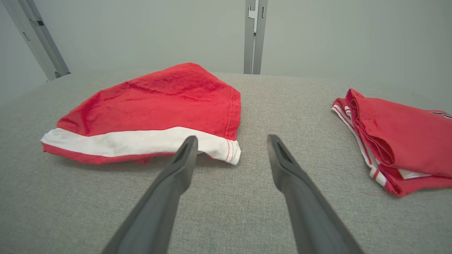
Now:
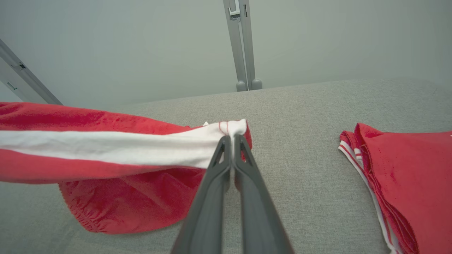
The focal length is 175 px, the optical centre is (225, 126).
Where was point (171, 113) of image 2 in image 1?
hidden
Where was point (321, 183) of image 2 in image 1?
[316, 128]
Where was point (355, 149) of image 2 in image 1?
[345, 107]
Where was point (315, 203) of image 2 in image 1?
[309, 138]
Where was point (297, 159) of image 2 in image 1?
[296, 112]
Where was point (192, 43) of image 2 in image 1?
[210, 31]
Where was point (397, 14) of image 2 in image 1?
[388, 40]
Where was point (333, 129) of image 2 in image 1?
[328, 100]
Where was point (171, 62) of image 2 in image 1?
[186, 46]
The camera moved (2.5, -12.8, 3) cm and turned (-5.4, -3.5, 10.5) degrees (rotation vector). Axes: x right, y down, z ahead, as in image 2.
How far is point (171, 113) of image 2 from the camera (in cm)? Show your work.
Same point in image 1: hidden, so can't triangulate
Depth by eye ≈ 42.4 cm
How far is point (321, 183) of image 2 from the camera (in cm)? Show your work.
Same point in image 1: (316, 128)
Lens distortion: small
Corrected for the turn = (316, 128) rotated by (5.4, 3.5, -10.5) degrees = (328, 93)
Shift in y = 93 − 183 = -90 px
Pixels from centre = 93 − 126 = -33 px
Depth = (focal length × move down − pixels from centre × move ahead) ÷ shift = (175 × (-12.8) − (-33) × 3) ÷ (-90) = (-2240 − (-99)) ÷ (-90) = -2141 ÷ (-90) = 23.8 cm
